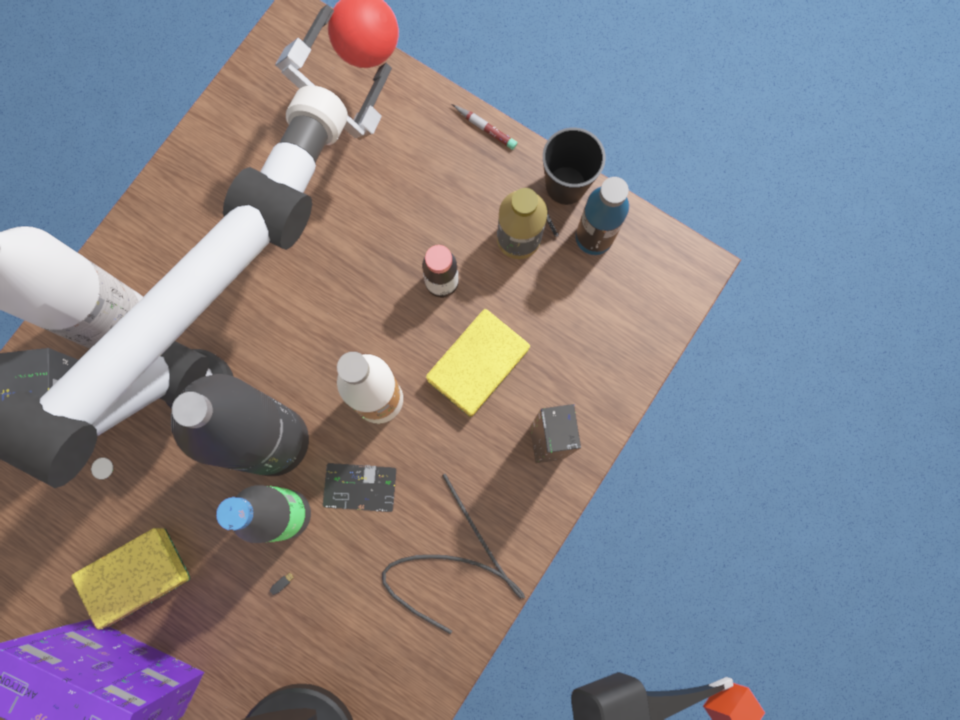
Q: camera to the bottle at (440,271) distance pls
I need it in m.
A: 0.980 metres
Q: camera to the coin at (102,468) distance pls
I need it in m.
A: 1.029 metres
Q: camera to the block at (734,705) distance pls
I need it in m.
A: 0.804 metres
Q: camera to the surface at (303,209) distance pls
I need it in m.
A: 0.878 metres
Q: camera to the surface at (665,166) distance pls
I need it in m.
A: 1.781 metres
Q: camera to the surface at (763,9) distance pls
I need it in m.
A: 1.850 metres
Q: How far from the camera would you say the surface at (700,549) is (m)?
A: 1.638 metres
